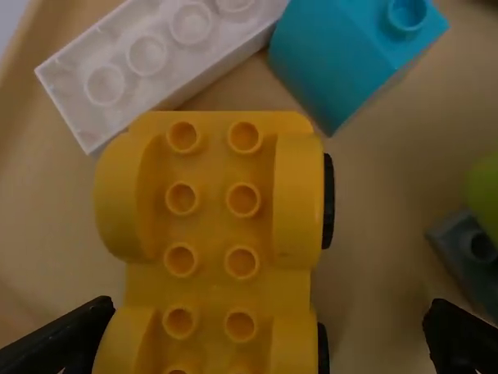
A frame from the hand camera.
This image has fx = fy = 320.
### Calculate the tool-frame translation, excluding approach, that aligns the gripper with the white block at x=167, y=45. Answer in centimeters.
Move the gripper 3.2 centimeters left and 7.2 centimeters up.

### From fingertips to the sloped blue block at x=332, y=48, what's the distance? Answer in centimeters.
My estimate: 7.6 centimeters.

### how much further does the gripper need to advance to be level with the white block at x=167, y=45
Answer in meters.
Roughly 0.040 meters.

